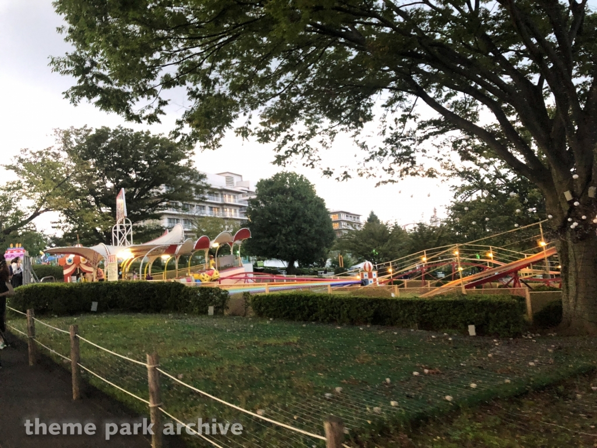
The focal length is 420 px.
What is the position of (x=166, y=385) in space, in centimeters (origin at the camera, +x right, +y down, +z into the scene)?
(-171, 209, 547)

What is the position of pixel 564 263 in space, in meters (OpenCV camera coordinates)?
(6.11, 0.91, 9.74)

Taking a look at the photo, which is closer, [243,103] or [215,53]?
[215,53]

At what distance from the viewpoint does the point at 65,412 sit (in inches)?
193

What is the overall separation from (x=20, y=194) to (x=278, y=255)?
26341mm

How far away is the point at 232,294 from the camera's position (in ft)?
46.7

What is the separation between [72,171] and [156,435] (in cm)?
3053

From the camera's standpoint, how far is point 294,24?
7242mm

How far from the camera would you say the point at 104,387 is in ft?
17.9

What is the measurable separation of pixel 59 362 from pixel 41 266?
3250 cm

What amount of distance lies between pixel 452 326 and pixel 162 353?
6.43 m

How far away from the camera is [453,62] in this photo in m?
9.53

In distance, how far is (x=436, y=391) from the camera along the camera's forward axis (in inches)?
200

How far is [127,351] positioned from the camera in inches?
301

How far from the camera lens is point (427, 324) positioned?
10.2 meters

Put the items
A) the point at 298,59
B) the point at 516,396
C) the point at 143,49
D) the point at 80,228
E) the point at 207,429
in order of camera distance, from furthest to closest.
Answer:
the point at 80,228, the point at 298,59, the point at 143,49, the point at 516,396, the point at 207,429

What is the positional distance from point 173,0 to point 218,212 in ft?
237

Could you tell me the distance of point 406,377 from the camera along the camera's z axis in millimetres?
5805

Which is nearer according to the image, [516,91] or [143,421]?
[143,421]

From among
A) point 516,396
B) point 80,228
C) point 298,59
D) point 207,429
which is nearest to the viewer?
point 207,429

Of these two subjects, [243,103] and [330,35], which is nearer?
[330,35]

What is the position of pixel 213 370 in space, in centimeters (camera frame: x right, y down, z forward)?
(-124, 213, 616)

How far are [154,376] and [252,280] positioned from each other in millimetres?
25554
